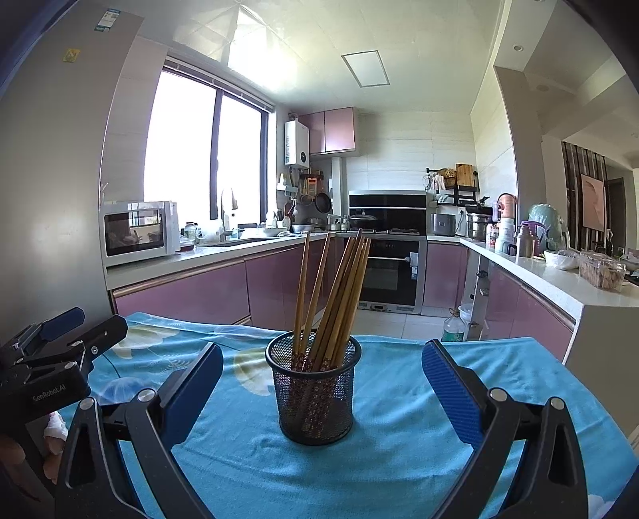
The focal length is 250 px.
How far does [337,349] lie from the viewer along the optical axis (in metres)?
0.239

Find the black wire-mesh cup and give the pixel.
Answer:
[316, 393]

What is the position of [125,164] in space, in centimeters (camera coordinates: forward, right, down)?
(93.7, -109.5, -62.9)

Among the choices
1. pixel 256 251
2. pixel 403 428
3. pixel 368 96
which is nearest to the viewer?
pixel 403 428

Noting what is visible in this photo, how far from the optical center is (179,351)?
0.366 m

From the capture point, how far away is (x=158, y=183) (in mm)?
1284

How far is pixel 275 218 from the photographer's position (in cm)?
240.8

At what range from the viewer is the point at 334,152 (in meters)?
2.604

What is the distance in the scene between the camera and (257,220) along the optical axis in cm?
247.4

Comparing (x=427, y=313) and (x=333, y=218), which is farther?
(x=333, y=218)

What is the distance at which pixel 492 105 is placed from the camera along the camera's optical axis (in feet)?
4.222

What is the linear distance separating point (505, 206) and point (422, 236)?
3.085 feet

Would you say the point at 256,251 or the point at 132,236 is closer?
the point at 132,236

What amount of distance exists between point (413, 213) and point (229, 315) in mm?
2181

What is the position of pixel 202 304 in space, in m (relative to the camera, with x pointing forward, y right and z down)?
(0.978, -0.515, 0.120)

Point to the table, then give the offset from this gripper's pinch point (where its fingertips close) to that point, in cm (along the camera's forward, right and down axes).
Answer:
(399, 459), offset (4.8, 7.5, 13.9)

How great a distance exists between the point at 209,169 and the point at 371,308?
203.2cm

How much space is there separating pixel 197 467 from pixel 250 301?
1177 millimetres

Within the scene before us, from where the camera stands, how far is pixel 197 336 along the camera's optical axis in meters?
0.424
